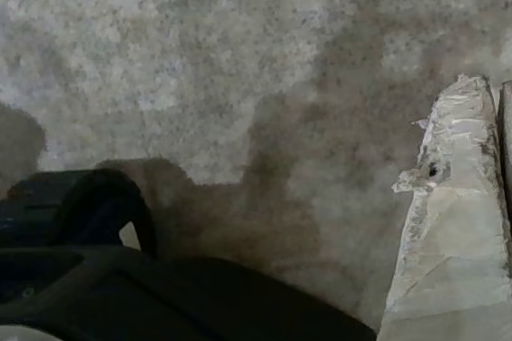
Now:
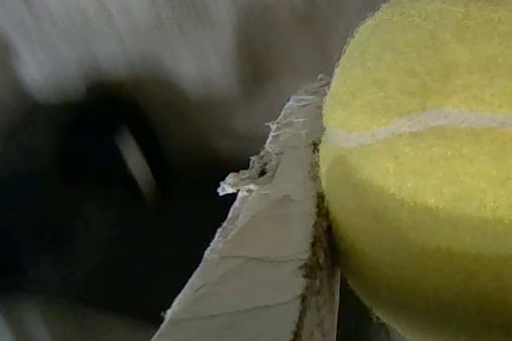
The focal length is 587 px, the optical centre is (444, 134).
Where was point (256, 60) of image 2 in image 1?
[262, 158]
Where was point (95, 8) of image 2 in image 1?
[124, 97]
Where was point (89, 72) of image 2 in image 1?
[100, 159]
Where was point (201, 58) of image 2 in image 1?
[210, 152]
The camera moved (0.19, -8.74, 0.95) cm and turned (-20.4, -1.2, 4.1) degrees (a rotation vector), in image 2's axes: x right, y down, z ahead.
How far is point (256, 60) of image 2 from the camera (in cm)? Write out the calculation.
In image 1: (262, 158)
Lens distortion: small
Corrected for the turn = (262, 158) rotated by (20.4, 1.2, -4.1) degrees = (262, -43)
Disparity in y = -43 - 60 = -103 px
Pixels from centre = -43 - 134 = -177 px
Depth = (focal length * move down - pixels from centre * move ahead) / disparity = (587 * (-8.74) - (-177) * 0.95) / (-103) = (-5130.38 - (-168.15)) / (-103) = -4962.23 / (-103) = 48.2 cm
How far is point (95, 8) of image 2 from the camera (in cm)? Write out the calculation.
In image 1: (124, 97)
Lens distortion: small
Corrected for the turn = (124, 97) rotated by (20.4, 1.2, -4.1) degrees = (104, -100)
Disparity in y = -100 - 8 = -108 px
Pixels from centre = -100 - 134 = -234 px
Depth = (focal length * move down - pixels from centre * move ahead) / disparity = (587 * (-8.74) - (-234) * 0.95) / (-108) = (-5130.38 - (-222.3)) / (-108) = -4908.08 / (-108) = 45.4 cm
